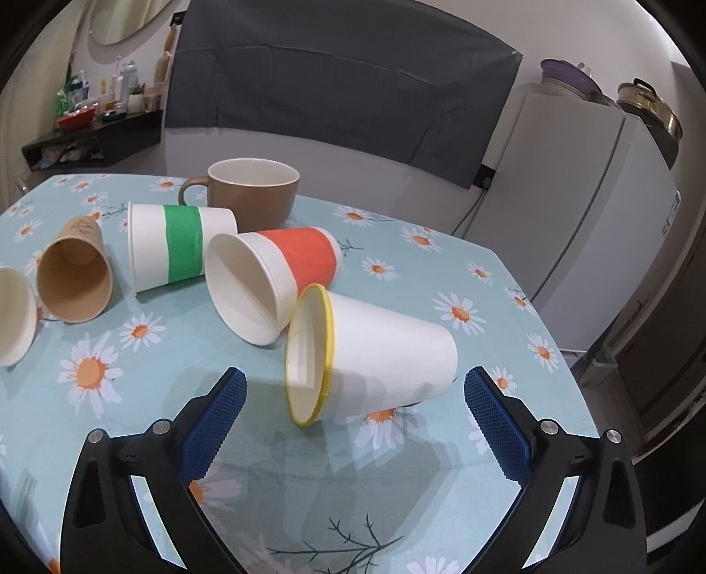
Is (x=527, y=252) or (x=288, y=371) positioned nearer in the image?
(x=288, y=371)

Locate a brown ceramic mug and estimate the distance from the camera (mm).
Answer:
(252, 190), 218 mm

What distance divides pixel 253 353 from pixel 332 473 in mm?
94

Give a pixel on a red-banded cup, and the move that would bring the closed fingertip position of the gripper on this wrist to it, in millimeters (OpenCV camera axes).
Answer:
(274,281), offset (-44, -43, 17)

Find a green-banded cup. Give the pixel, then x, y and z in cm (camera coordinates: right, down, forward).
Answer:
[177, 245], at (-12.3, -3.4, 16.1)

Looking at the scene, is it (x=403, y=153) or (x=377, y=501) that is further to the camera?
(x=403, y=153)

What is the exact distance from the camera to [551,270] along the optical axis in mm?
552

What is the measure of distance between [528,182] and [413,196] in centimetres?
41.2

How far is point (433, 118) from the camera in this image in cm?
72.1

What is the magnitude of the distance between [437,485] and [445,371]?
75mm

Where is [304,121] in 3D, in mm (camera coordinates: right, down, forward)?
(-149, -544, 725)

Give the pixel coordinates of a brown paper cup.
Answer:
[75, 278]

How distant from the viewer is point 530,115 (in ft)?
2.041

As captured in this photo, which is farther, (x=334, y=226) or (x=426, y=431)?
(x=334, y=226)

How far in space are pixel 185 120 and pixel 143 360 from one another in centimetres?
95.5

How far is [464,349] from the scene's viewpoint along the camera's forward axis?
23.8cm

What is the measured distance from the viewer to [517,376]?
0.745ft

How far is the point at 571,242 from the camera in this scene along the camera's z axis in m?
0.492

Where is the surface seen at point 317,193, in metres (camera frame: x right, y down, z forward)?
(-0.120, -0.345, 0.889)

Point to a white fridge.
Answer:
(596, 212)

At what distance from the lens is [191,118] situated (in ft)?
2.211

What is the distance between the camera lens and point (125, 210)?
24.8cm
